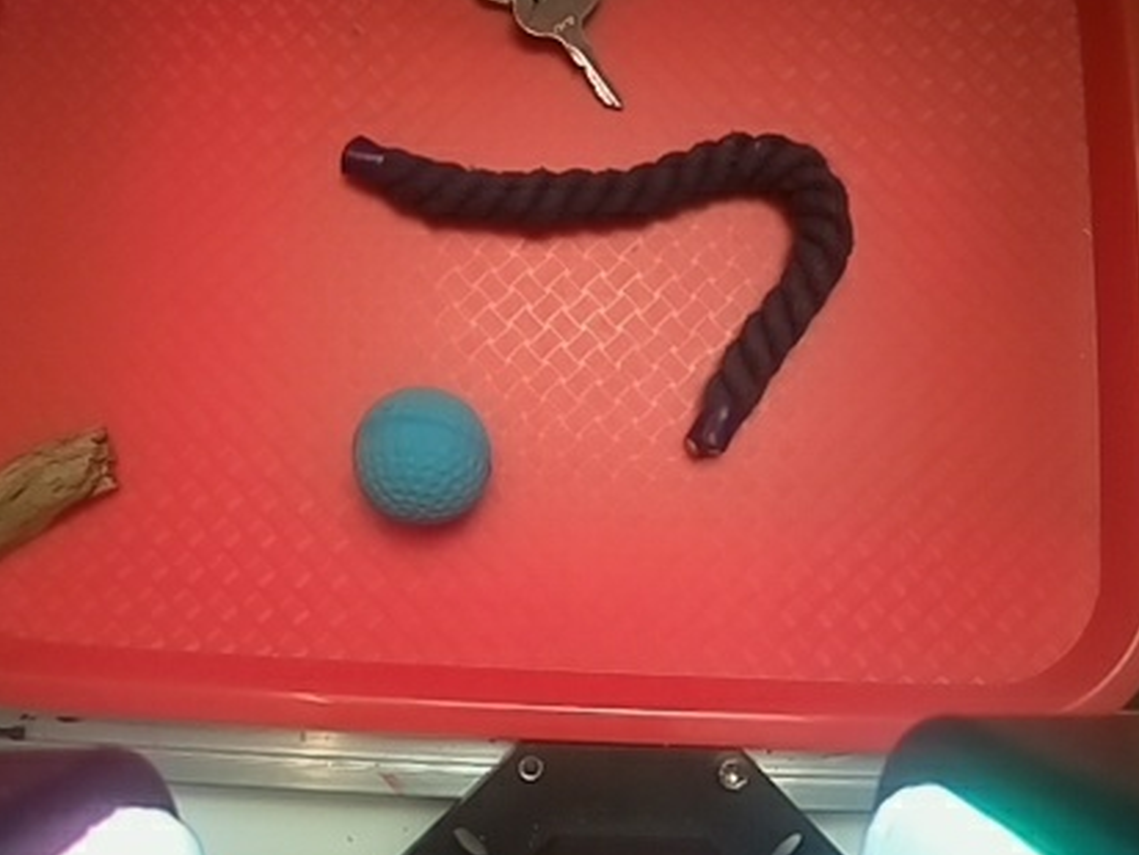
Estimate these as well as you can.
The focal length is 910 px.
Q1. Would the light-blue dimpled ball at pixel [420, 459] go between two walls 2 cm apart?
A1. nope

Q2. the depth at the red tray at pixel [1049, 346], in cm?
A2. 30.2 cm

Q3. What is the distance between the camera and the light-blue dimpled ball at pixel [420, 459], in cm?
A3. 27.7 cm

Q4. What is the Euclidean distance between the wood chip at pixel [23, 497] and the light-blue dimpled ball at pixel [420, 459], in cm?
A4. 13.4 cm

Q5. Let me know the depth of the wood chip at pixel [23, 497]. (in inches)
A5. 11.6 in

